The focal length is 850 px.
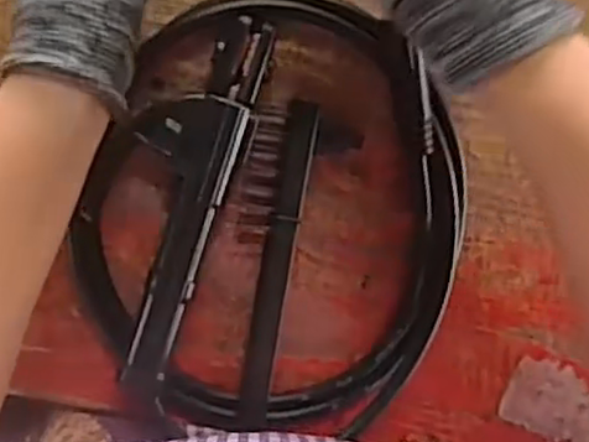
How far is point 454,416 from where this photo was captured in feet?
1.606

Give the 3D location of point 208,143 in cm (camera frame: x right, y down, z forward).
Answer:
(-4.3, -3.9, 42.5)

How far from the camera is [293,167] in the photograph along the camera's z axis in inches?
17.43

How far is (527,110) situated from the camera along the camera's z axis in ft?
1.092

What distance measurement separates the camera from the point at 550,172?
338mm

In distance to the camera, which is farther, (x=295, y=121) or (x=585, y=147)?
(x=295, y=121)

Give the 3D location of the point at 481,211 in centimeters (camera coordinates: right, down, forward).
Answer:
(10.5, -0.6, 47.8)

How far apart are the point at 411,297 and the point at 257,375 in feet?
0.310

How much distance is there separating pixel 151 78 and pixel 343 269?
0.487 ft

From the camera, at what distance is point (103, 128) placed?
1.182ft

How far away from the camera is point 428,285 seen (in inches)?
18.31

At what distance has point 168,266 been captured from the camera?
0.429m

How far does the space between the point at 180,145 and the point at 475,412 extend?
229mm

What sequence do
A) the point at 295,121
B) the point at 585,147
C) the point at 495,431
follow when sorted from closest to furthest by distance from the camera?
the point at 585,147 → the point at 295,121 → the point at 495,431

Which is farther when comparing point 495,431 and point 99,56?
point 495,431

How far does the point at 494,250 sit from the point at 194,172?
0.177 metres

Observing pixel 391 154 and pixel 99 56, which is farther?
pixel 391 154

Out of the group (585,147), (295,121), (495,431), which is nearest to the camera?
(585,147)

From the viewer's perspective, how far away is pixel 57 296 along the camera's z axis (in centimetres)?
45.9

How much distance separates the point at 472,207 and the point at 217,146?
0.151 meters

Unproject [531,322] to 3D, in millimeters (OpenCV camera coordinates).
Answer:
(136, 58, 487)

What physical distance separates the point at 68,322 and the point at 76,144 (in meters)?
0.148

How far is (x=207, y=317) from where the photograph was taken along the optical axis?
469mm
